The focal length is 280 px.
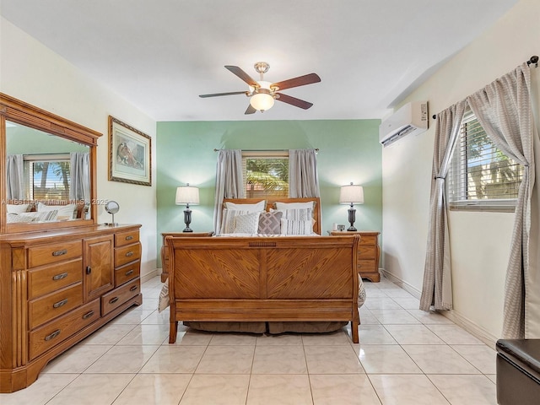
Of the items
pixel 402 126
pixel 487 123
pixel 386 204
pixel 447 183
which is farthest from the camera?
pixel 386 204

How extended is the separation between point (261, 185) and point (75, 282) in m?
3.13

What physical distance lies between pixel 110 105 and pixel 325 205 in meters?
3.48

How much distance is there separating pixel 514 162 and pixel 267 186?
3339 mm

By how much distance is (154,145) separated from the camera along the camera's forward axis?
4.87m

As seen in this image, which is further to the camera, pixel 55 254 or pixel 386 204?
pixel 386 204

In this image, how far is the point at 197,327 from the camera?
8.53ft

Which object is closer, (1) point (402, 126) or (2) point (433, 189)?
(2) point (433, 189)

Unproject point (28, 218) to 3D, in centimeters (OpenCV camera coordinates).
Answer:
(-204, 13, 240)

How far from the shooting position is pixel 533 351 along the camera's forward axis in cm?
142

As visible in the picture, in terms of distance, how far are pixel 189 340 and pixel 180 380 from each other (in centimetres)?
59

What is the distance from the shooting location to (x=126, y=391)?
1822mm

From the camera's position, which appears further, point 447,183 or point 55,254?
point 447,183

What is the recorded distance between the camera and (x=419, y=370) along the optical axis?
2.02 metres

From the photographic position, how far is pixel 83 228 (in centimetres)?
282

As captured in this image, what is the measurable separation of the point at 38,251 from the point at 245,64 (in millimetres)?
2414

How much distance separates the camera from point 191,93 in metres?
3.68

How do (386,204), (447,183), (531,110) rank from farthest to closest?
1. (386,204)
2. (447,183)
3. (531,110)

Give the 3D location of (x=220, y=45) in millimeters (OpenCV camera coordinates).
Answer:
(-447, -1426, 2574)

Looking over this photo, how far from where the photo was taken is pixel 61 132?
9.05ft

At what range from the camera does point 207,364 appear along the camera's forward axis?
211 centimetres

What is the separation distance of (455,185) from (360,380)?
2133 millimetres

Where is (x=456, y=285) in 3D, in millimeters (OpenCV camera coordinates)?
(1855, 829, 2832)
